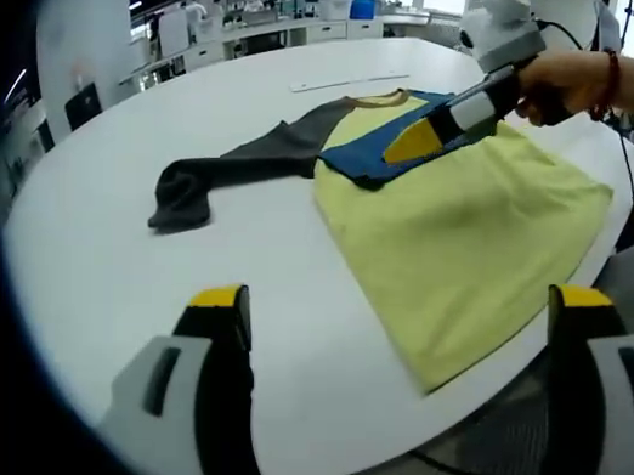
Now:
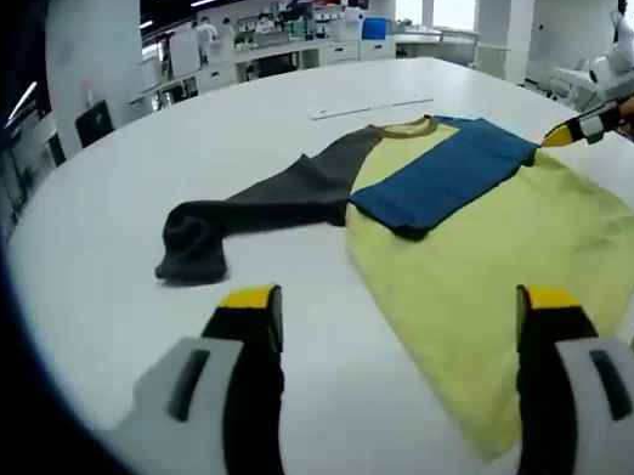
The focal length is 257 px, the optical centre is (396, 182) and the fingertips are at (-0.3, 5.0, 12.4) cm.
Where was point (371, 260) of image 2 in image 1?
[332, 206]
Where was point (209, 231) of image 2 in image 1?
[196, 185]
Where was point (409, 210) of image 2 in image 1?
[371, 165]
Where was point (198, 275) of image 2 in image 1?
[186, 221]
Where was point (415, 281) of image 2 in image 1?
[370, 223]
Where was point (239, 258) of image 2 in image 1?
[222, 206]
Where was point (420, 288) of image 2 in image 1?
[375, 229]
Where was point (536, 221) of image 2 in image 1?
[491, 182]
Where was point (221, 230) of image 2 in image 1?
[207, 184]
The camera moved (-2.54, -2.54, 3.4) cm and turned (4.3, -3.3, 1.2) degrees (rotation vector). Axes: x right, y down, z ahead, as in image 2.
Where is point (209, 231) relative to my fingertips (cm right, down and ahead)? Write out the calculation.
Same point in image 1: (196, 185)
Lens distortion: too large to triangulate
Estimated depth ≈ 21.2 cm
Right of the camera ≈ -19.4 cm
Down from the camera ≈ 5.1 cm
Offset = (right, down, depth) - fingertips = (-19.4, 5.1, 21.2) - (-0.3, 5.0, 12.4) = (-19.1, 0.1, 8.8) cm
Between the fingers? no
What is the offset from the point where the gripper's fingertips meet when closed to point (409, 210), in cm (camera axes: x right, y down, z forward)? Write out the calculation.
Same point in image 1: (371, 165)
Lens distortion: small
Corrected for the turn = (371, 165) rotated by (-4.3, 3.3, -1.2) degrees = (386, 185)
Disparity in y = 185 - 210 = -25 px
Pixels from centre = 185 - 182 = 3 px
Depth = (focal length · move down - pixels from centre · move ahead) / disparity = (257 · (-2.54) - 3 · 3.4) / (-25) = (-652.78 - 10.2) / (-25) = -662.98 / (-25) = 26.5 cm
Right of the camera = (x - centre x) · depth / focal length = (409 - 396) · 26.5 / 257 = 1.3 cm
Down from the camera = (y - centre y) · depth / focal length = (210 - 182) · 26.5 / 257 = 2.9 cm
Offset = (right, down, depth) - fingertips = (1.3, 2.9, 26.5) - (-0.3, 5.0, 12.4) = (1.6, -2.1, 14.1) cm
Between the fingers? no
